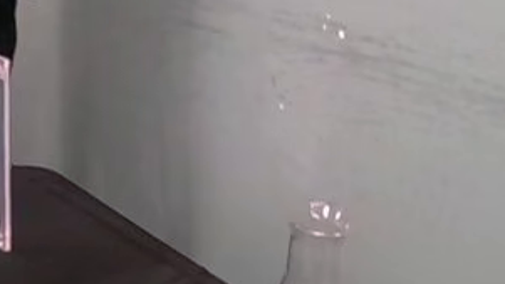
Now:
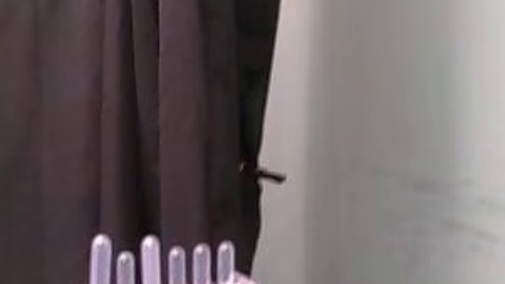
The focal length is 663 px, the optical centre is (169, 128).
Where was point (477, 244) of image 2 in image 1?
[211, 40]
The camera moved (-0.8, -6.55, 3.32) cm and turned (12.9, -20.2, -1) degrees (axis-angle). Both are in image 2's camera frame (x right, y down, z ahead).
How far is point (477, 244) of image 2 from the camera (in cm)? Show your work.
Match in image 1: (211, 40)
Lens distortion: small
Corrected for the turn = (211, 40) rotated by (-12.9, 20.2, 1) degrees = (462, 193)
Parallax in y = 193 - 244 = -51 px
Pixels from centre = 193 - 128 = 65 px
Depth = (focal length · move down - pixels from centre · move ahead) / parallax = (663 · (-6.55) - 65 · 3.32) / (-51) = (-4342.65 - 215.8) / (-51) = -4558.45 / (-51) = 89.4 cm
